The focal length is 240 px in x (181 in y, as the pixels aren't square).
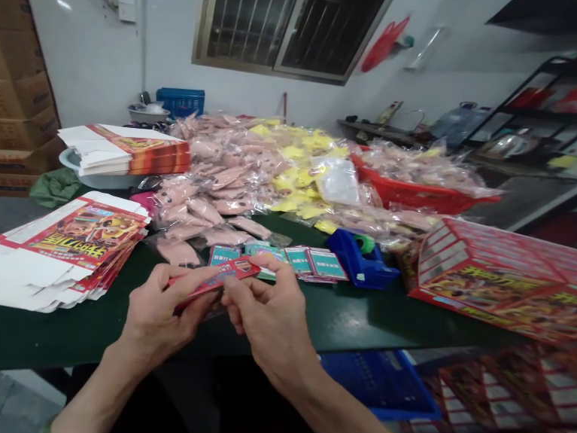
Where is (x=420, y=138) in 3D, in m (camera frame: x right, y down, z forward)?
(0.945, -0.808, 2.220)

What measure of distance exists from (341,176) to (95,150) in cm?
65.5

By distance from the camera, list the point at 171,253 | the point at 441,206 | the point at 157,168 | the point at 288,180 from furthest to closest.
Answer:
the point at 441,206, the point at 288,180, the point at 157,168, the point at 171,253

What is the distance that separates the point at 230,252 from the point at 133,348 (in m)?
0.271

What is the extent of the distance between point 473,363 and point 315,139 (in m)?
0.978

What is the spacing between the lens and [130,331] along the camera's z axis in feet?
0.594

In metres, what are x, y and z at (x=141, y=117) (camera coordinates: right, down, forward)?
(-0.730, -0.686, 1.032)

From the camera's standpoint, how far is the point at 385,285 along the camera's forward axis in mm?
533

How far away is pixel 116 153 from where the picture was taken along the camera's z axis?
0.418m

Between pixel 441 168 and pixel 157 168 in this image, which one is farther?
pixel 441 168

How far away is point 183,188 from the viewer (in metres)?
0.489

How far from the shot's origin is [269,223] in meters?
0.660

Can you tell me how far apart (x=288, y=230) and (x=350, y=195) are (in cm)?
20.8

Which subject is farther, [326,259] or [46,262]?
[326,259]

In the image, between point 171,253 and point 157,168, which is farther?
point 157,168

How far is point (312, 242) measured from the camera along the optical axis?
2.133 ft

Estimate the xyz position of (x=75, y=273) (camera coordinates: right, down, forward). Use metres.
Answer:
(-0.244, 0.093, 0.224)

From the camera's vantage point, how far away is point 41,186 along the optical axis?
998mm

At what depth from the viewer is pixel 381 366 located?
1.044 meters

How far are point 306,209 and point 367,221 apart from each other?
0.485 feet

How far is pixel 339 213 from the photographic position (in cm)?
72.6

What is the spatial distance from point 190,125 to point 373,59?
200.5cm

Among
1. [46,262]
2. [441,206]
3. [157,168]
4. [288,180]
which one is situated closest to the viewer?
[46,262]
